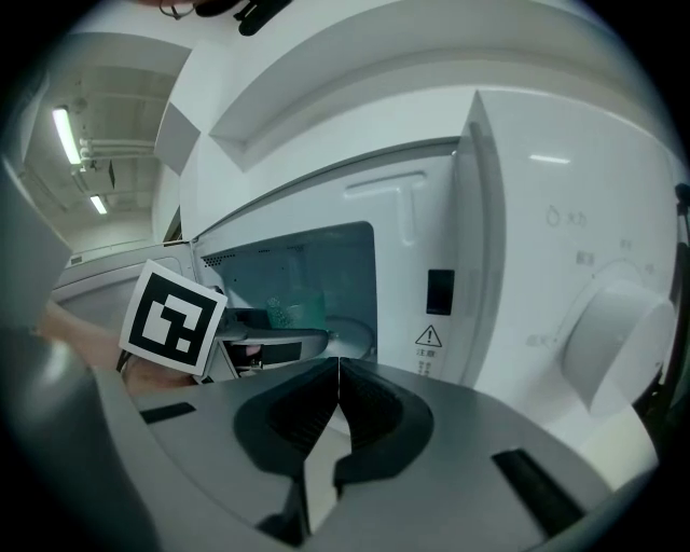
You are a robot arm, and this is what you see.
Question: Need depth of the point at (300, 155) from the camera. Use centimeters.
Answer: Approx. 40.2cm.

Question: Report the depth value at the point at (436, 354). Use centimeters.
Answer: Approx. 7.2cm.

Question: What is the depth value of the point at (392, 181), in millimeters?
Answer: Approx. 66mm.

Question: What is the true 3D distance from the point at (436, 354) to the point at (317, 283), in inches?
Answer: Approx. 14.7in.

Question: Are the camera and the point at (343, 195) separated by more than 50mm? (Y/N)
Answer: Y.

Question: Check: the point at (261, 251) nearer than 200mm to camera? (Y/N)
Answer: N.

